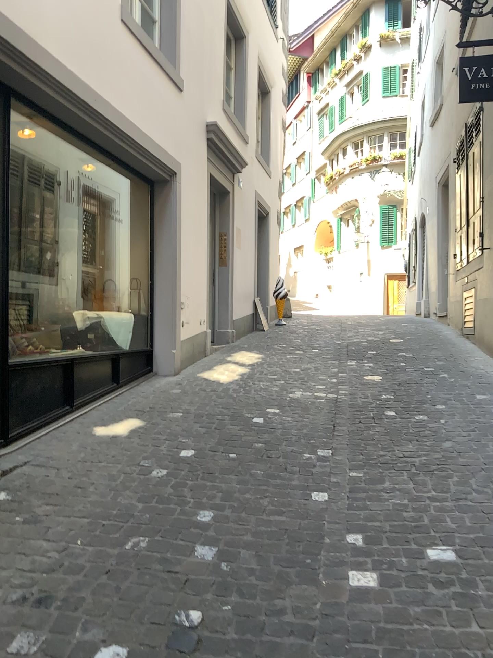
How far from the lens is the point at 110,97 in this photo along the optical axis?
4.40m

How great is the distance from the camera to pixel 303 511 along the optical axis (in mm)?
2760

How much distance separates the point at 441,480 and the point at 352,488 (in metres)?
0.50

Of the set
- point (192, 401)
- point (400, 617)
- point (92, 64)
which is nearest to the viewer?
point (400, 617)

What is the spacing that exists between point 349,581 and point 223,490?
0.98 meters

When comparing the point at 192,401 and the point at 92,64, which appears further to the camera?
the point at 192,401

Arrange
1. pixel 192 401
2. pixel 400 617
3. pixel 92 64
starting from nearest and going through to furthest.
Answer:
pixel 400 617 → pixel 92 64 → pixel 192 401

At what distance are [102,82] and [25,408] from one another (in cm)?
255

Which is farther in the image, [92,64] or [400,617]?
[92,64]

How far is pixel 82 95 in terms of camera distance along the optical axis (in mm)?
3893

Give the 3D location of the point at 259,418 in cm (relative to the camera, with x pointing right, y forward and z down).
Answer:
(9, 427, 71)

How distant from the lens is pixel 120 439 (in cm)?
376

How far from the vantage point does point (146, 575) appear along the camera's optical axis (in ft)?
7.21

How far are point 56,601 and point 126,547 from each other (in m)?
0.41

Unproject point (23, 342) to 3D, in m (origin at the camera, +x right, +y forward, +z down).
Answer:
(-1.68, 4.11, 0.11)

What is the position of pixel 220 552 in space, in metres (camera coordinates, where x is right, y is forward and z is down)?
(-0.12, 2.38, 0.98)

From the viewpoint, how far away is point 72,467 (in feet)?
10.6

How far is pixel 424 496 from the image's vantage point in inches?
112

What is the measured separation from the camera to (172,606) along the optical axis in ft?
6.60

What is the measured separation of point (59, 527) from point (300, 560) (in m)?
1.13

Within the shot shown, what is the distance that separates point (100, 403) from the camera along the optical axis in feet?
15.2

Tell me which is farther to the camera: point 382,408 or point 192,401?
point 192,401

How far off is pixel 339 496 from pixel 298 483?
266 mm
